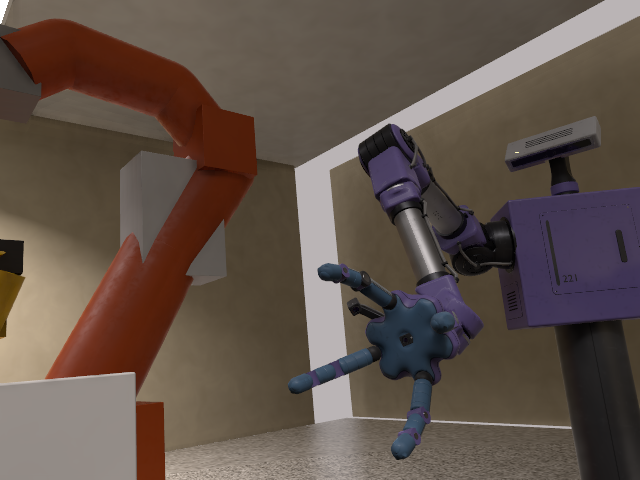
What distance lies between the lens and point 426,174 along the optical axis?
1107mm

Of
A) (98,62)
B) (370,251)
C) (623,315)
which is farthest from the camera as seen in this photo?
(370,251)

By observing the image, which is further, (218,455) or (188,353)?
(188,353)

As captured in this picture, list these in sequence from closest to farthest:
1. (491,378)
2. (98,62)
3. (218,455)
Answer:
1. (98,62)
2. (218,455)
3. (491,378)

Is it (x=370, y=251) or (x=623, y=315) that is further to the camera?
(x=370, y=251)

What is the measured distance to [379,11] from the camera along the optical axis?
556.8cm

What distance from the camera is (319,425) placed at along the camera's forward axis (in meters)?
8.572

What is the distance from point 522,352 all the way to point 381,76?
4049 mm

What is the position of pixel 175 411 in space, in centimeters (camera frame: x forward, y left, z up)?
(743.0, 202.0, -239.7)

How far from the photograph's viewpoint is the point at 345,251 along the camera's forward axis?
9.827 meters

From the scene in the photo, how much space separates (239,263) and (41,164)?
10.408 ft

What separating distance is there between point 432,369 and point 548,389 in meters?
6.769

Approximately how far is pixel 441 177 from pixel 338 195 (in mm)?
2426

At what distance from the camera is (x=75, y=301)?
22.724ft

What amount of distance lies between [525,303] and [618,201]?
1.079ft

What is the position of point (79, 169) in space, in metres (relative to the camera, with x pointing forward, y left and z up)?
(7.333, 3.318, 0.973)

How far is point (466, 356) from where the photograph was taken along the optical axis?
7.637 m

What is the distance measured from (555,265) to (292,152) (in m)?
8.170

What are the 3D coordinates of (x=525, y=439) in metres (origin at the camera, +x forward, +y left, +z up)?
(5.865, -2.267, -2.201)

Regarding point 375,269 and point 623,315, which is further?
point 375,269

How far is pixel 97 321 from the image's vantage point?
75.33 inches

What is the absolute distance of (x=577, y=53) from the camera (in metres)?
6.675

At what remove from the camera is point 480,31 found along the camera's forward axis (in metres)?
6.086
